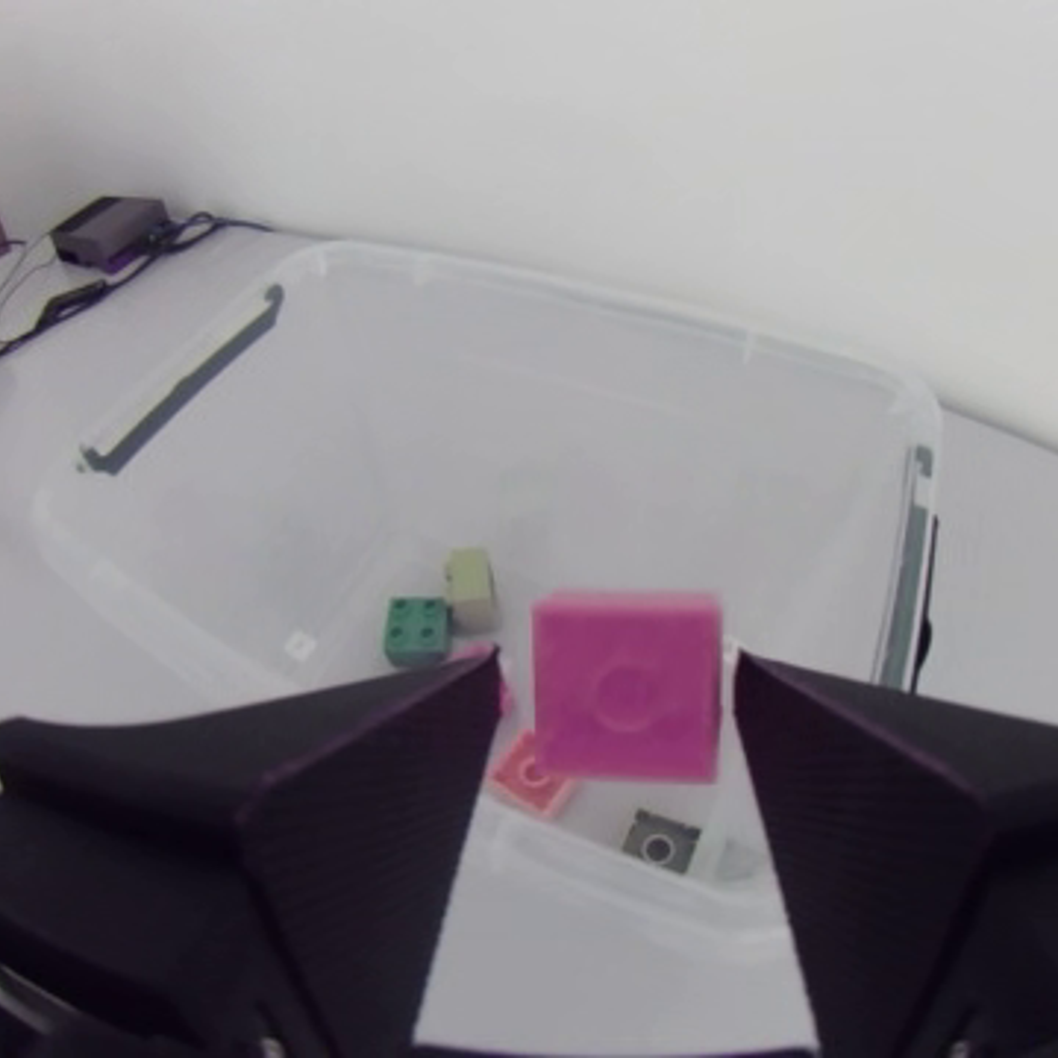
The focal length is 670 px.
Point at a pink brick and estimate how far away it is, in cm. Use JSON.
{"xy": [630, 700], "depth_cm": 12.1}
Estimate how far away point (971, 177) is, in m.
0.36
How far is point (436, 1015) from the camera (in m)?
0.21
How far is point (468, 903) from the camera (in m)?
0.25
